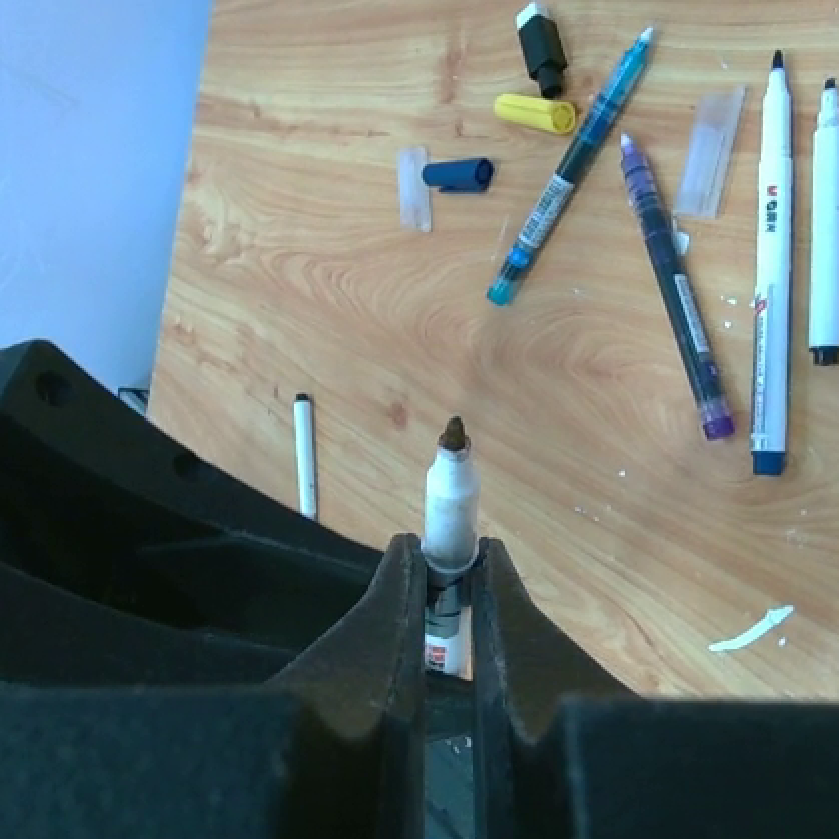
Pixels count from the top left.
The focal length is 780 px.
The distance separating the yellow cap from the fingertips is 23.5 cm.
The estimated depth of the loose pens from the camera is 24.3 cm.
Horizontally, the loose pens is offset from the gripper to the right.
